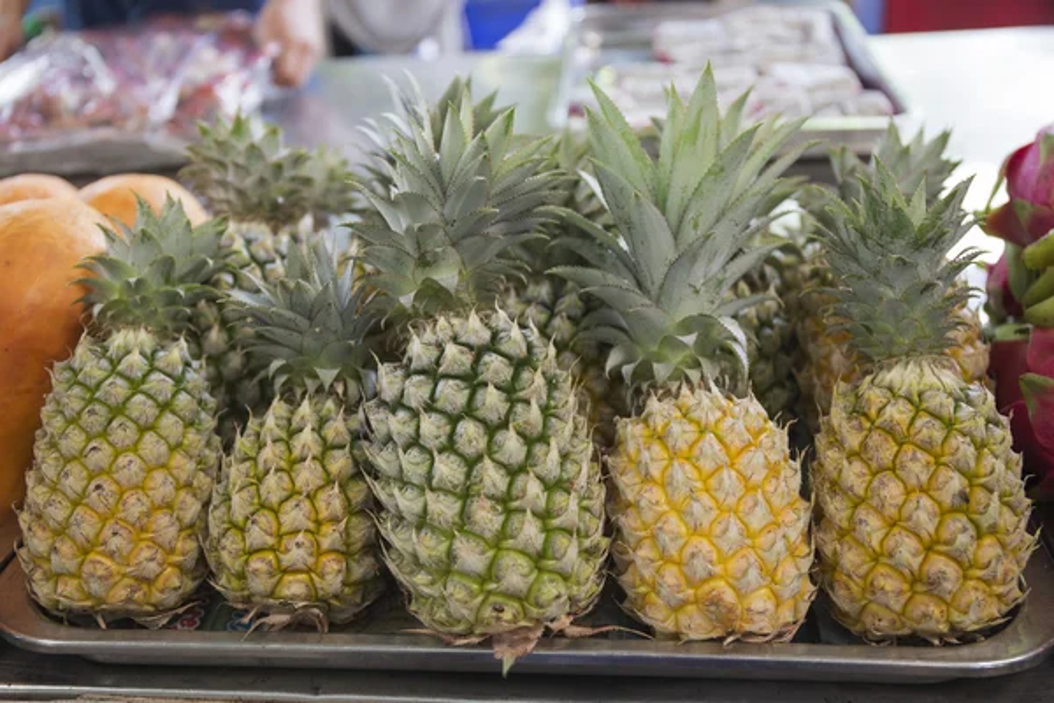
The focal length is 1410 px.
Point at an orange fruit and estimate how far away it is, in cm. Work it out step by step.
Position in the image: (143, 187)
Edge pixels: (81, 192), (201, 204)
Apparent size = sqrt((201 - 81)^2 + (204 - 192)^2) = 121 px
Real size ≈ 7.9 cm
Distance = focal length * real size / apparent size = 1410 * 7.9 / 121 = 92.1 cm
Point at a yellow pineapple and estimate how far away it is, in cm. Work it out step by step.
Position in the image: (682, 364)
Edge pixels: (671, 95), (719, 633)
Apparent size = sqrt((719 - 671)^2 + (633 - 95)^2) = 540 px
Real size ≈ 27.5 cm
Distance = focal length * real size / apparent size = 1410 * 27.5 / 540 = 71.8 cm
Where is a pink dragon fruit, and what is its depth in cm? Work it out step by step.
Position in the image: (1002, 294)
Edge pixels: (1000, 257), (1005, 320)
Apparent size = sqrt((1005 - 1000)^2 + (320 - 257)^2) = 63 px
Real size ≈ 3.9 cm
Distance = focal length * real size / apparent size = 1410 * 3.9 / 63 = 87.3 cm
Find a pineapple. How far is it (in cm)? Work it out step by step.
Position in the image: (476, 391)
Edge pixels: (445, 106), (508, 659)
Apparent size = sqrt((508 - 445)^2 + (659 - 106)^2) = 557 px
Real size ≈ 27.9 cm
Distance = focal length * real size / apparent size = 1410 * 27.9 / 557 = 70.6 cm
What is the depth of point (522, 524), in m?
0.684
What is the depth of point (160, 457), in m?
0.734
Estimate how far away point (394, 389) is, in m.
0.712
